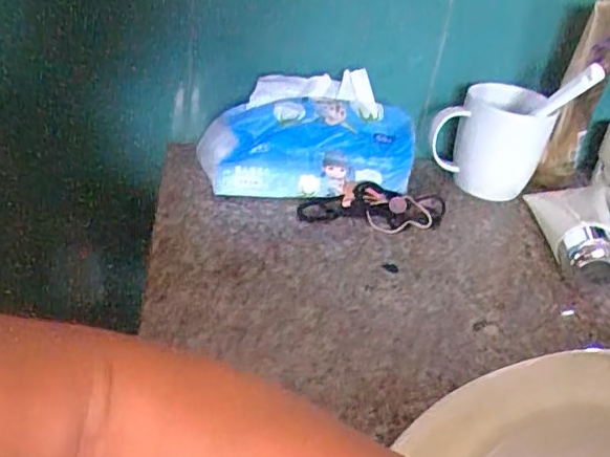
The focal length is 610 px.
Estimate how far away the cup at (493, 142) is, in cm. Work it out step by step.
Edges: (514, 85), (467, 193)
Real span: about 12.3 cm
Span in the image = sqrt((514 - 467)^2 + (193 - 85)^2) = 118 px
Distance = focal length * real span / span in the image = 610 * 12.3 / 118 = 63.6 cm
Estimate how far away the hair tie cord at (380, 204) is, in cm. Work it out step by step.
Edges: (304, 200), (442, 219)
Real span: about 12.9 cm
Span in the image = sqrt((442 - 304)^2 + (219 - 200)^2) = 139 px
Distance = focal length * real span / span in the image = 610 * 12.9 / 139 = 56.6 cm
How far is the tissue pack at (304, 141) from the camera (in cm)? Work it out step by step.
Edges: (197, 142), (414, 131)
Real span: about 20.4 cm
Span in the image = sqrt((414 - 197)^2 + (142 - 131)^2) = 217 px
Distance = focal length * real span / span in the image = 610 * 20.4 / 217 = 57.3 cm
